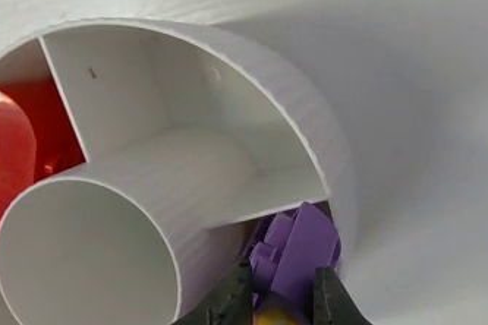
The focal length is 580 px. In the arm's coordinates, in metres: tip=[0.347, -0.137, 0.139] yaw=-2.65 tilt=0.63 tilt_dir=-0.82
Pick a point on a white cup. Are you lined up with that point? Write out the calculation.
White cup: pixel (107, 253)
Going straight down, the gripper lands at: (305, 241)
Offset right in the image ≈ -0.071 m
Offset up in the image ≈ -0.012 m
Image right, in the arm's axes = (cos(yaw), sin(yaw)) = (cos(-2.65), sin(-2.65)) = (-0.882, -0.472)
Image up, in the arm's axes = (-sin(yaw), cos(yaw)) = (0.472, -0.882)
Move = offset right × image right + offset up × image up = -0.071 × (-0.882, -0.472) + (-0.012) × (0.472, -0.882) = (0.057, 0.044) m
New position = tip + move = (0.347, -0.137) + (0.057, 0.044) = (0.404, -0.093) m
Distance to move = √(0.057² + 0.044²) = 0.072 m
Lined up (within 0.02 m)? 0.072 ≥ 0.02, so no
